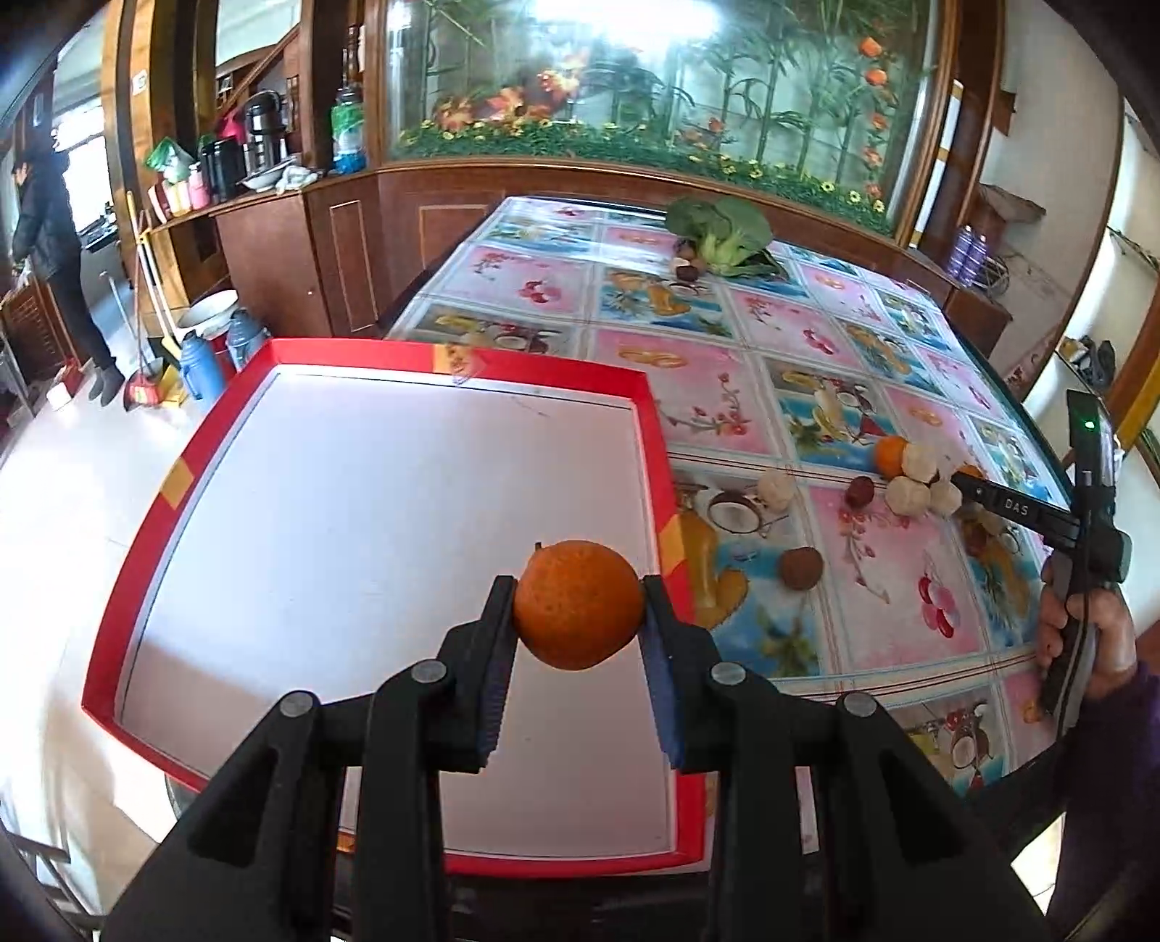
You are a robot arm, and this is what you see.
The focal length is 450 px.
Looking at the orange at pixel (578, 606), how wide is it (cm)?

Looks like 3.1 cm.

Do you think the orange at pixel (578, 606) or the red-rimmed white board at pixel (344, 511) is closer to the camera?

The orange is closer.

